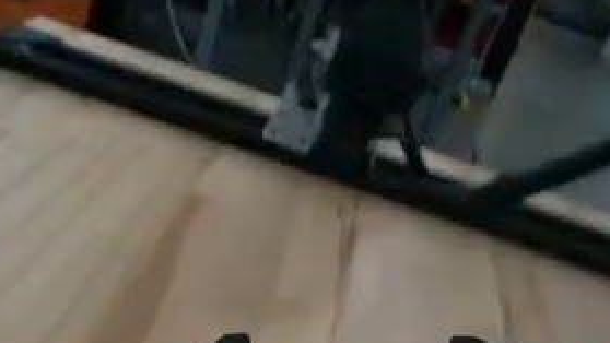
What's the length of the vector from the spot at pixel (x=60, y=18) to the spot at pixel (x=602, y=108) in inches? Number only.
138.3
Find the depth of the spot at pixel (x=75, y=256). (Unit: inches) Number only.
18.8
What distance separates the spot at pixel (x=60, y=18) from the camera in inches? Number only.
105.0
Who's farther from the camera here, the spot at pixel (x=169, y=267) or the spot at pixel (x=248, y=134)?
spot at pixel (x=248, y=134)
From where this photo was taken, how far away is the spot at pixel (x=602, y=108) in inches? Number only.
185.7
